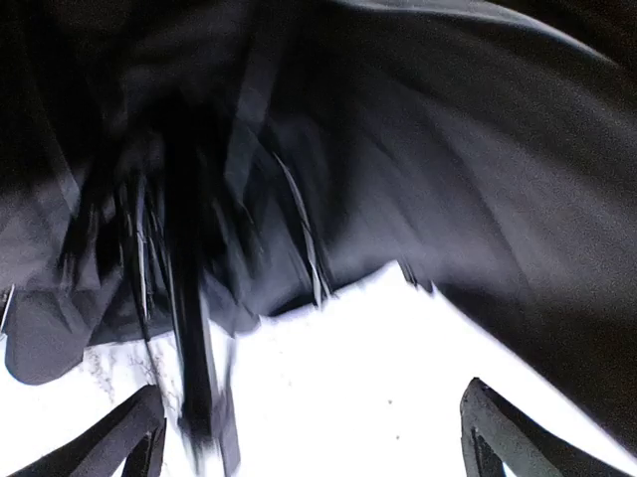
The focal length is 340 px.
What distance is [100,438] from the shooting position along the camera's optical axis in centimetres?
6.0

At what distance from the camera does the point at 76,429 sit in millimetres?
244

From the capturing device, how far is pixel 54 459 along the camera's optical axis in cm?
4.9

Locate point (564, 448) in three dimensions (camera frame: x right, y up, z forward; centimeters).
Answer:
(5.6, -4.7, 5.1)

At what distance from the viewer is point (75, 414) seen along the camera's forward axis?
9.88 inches

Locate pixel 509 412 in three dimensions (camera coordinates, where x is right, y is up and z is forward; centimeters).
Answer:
(5.1, -4.5, 7.0)

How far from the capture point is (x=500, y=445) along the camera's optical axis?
0.070m

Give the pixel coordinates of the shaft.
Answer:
(189, 328)

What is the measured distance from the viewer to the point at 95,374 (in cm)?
28.4

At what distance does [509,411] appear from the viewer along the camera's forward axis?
2.77 inches

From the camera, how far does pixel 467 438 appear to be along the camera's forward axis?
0.281ft
